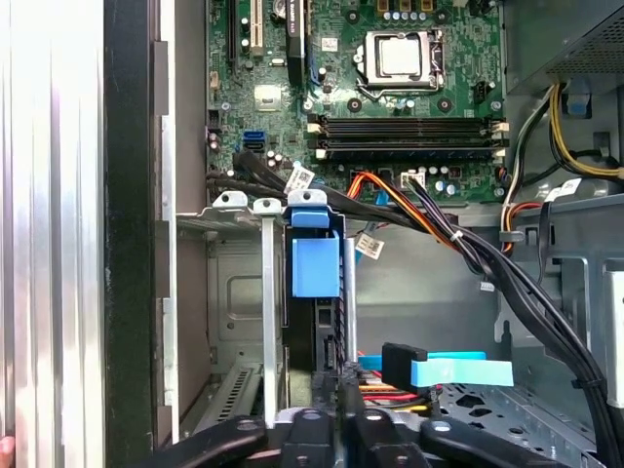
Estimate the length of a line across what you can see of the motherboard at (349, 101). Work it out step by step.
Actual size ≈ 24.5 cm
Edges: (208, 101), (503, 101)
Apparent size = 503 − 208 = 295 px
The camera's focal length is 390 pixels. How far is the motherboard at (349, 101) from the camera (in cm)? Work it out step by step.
Distance = focal length × actual size ÷ apparent size = 390 × 24.5 ÷ 295 = 32.4 cm
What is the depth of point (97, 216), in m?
0.32
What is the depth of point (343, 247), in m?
0.18
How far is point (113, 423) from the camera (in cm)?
15.0
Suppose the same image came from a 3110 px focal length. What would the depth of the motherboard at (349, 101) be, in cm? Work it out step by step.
Distance = focal length × actual size ÷ apparent size = 3110 × 24.5 ÷ 295 = 258.3 cm
